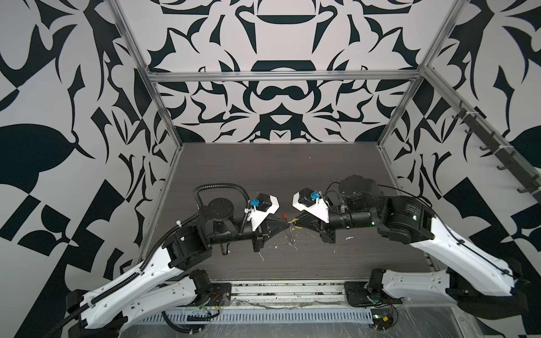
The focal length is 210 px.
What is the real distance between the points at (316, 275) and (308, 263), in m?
0.048
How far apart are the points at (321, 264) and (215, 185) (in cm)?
62.5
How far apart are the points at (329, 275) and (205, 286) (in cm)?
43.9
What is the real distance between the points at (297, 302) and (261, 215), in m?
0.455
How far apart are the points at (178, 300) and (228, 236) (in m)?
0.277
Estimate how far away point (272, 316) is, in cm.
71.2
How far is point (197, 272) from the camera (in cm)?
67.1
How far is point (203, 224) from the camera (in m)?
0.442
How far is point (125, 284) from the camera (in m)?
0.416
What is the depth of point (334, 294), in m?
0.764
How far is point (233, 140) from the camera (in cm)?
125.9
